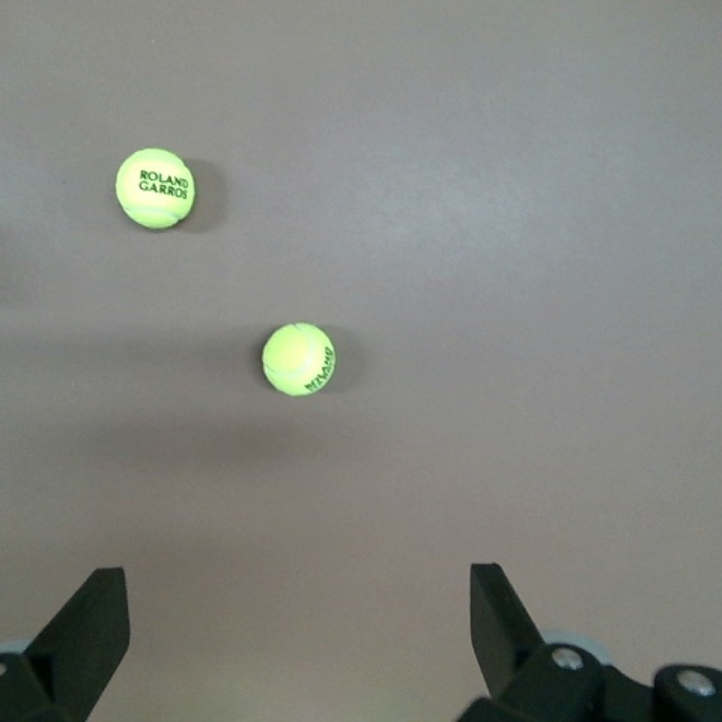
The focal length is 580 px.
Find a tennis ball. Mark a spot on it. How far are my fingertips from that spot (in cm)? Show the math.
Where the fingertips would meet: pixel (299, 575), depth ~ 16.4 cm
Tennis ball: pixel (155, 181), depth ~ 49.5 cm
Ahead = object depth - fingertip depth = 49.5 - 16.4 = 33.1 cm
Right of the fingertips ~ -14.4 cm
Down from the fingertips ~ -21.5 cm
Straight-line distance = sqrt(ahead**2 + right**2 + down**2) = sqrt(33.1**2 + (-14.4)**2 + (-21.5)**2) = 42.0 cm
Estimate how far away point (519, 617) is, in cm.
12.0
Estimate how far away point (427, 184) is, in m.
0.554
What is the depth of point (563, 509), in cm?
60.7
